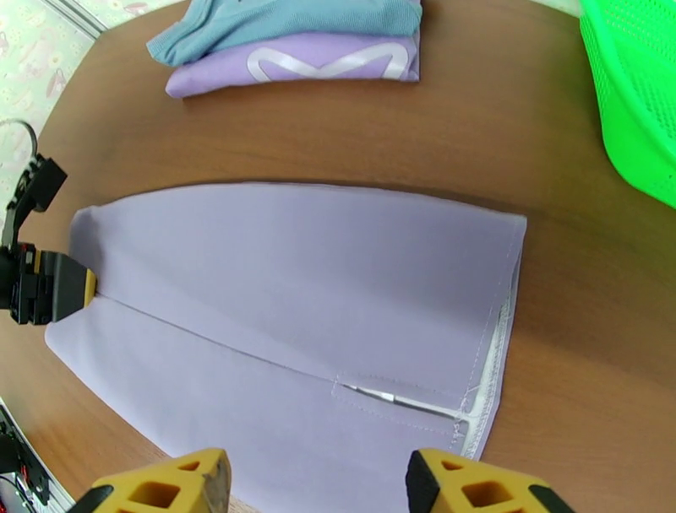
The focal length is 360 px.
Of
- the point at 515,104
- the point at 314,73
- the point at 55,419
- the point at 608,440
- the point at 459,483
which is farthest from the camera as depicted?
the point at 55,419

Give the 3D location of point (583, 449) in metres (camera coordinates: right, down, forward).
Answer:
(0.171, 0.115, 0.168)

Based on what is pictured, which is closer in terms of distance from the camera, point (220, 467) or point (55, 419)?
point (220, 467)

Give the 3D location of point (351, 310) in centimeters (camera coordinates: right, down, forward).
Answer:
(1.3, 2.0, 22.4)

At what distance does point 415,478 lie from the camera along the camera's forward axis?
0.275 feet

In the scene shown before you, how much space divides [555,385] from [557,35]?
1.014ft

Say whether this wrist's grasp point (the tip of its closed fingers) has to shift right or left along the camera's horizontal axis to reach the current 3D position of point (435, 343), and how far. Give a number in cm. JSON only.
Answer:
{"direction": "right", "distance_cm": 6.1}

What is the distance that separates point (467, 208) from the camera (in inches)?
8.50

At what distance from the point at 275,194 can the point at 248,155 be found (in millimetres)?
47

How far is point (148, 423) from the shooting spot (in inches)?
9.95

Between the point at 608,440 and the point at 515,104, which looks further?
the point at 515,104

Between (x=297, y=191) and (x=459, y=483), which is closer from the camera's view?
(x=459, y=483)

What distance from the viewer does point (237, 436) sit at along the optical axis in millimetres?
231

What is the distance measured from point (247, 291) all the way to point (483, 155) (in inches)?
7.56

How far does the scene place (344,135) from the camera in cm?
24.8

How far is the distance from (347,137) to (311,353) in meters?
0.15

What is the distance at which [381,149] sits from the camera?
23.9 centimetres

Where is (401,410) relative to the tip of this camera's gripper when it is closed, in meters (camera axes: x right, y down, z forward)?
(0.041, 0.032, 0.116)

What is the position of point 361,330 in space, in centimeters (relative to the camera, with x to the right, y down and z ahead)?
(1.9, 3.2, 22.1)

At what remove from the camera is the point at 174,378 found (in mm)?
251

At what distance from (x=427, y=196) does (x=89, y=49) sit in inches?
27.19

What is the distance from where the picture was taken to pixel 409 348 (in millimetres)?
211

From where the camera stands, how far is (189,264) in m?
0.26

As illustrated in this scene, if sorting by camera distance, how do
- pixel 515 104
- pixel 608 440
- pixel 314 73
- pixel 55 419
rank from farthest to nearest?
1. pixel 55 419
2. pixel 314 73
3. pixel 515 104
4. pixel 608 440

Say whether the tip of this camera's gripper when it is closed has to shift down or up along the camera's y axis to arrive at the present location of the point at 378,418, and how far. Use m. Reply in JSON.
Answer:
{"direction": "down", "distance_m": 0.038}

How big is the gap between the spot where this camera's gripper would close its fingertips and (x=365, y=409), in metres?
0.13

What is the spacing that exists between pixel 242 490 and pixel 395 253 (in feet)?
0.67
